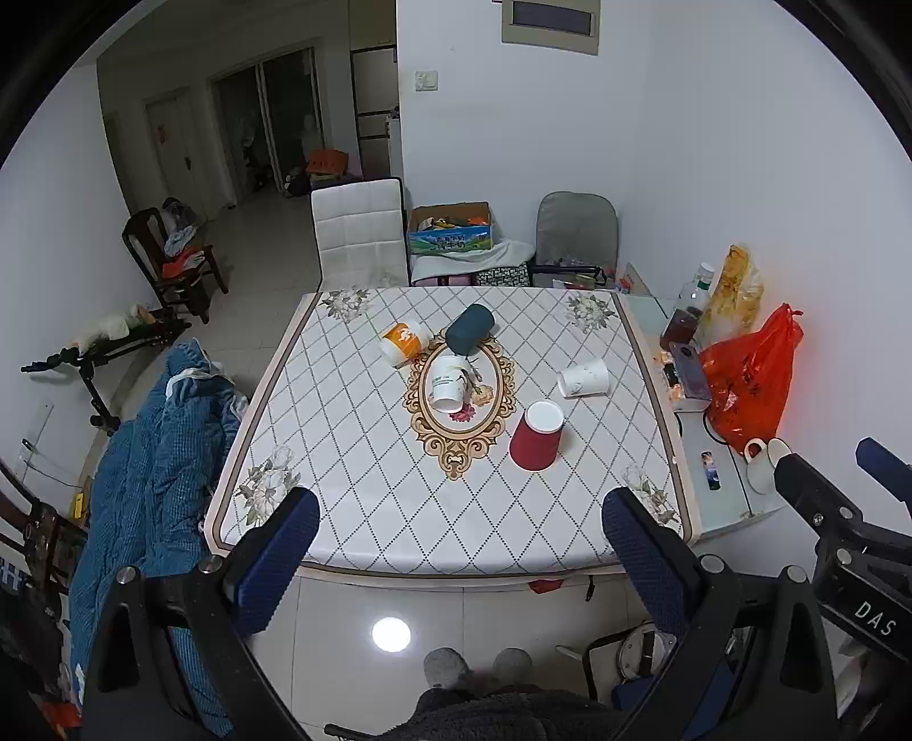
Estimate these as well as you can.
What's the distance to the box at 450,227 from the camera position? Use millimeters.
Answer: I'd say 1361 millimeters.
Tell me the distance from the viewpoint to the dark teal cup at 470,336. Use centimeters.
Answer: It's 71.5 centimeters away.
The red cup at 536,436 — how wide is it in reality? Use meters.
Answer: It's about 0.073 meters across.
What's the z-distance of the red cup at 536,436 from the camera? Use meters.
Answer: 0.516 meters, roughly.
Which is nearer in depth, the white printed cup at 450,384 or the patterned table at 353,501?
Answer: The patterned table, by the look of it.
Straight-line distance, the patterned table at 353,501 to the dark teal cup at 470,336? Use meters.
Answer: Looks like 0.397 meters.
